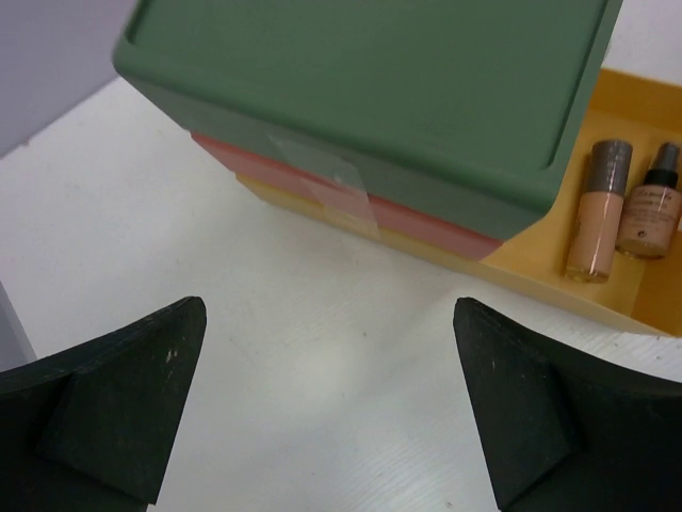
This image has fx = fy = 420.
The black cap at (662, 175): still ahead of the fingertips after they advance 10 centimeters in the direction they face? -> yes
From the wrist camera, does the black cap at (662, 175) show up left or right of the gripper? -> right
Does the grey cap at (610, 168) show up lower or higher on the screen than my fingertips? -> higher
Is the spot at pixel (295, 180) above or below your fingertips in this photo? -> above
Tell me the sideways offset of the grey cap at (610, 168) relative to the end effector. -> right: 22.3 centimeters
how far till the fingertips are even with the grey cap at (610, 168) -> 19.0 centimeters
